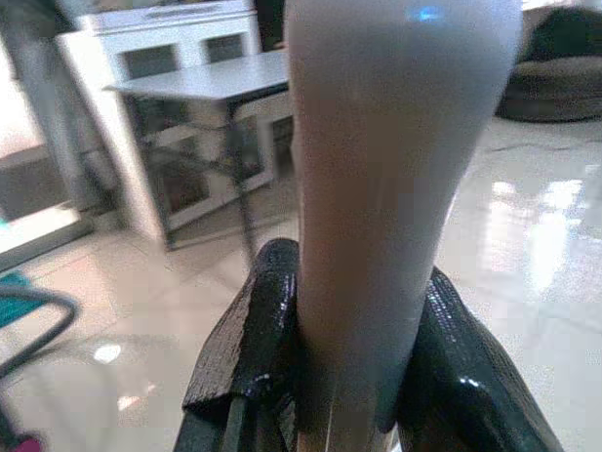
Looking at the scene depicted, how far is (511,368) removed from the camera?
6.7 cm

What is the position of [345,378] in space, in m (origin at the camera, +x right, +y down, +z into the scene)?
(0.007, 0.024, 0.062)

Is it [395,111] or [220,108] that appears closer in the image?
[395,111]

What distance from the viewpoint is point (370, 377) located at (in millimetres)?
64

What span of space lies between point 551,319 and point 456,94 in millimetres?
1230

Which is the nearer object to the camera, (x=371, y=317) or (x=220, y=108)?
(x=371, y=317)

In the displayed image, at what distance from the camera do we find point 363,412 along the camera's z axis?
0.07 m

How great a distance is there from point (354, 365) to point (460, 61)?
0.05 m

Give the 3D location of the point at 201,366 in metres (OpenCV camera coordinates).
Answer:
(-0.018, 0.025, 0.072)

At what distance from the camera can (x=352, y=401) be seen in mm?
65

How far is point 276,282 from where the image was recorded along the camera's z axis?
0.07 metres

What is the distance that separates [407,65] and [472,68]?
10 millimetres

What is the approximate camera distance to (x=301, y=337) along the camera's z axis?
6.1cm

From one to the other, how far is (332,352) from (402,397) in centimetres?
2.1

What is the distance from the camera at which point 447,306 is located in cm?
7.0

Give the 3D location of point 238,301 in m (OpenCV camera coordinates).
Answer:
(-0.012, 0.015, 0.078)

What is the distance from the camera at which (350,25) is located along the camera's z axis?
5.1cm

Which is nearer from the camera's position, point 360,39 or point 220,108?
point 360,39

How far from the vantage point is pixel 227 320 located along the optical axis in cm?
7.6
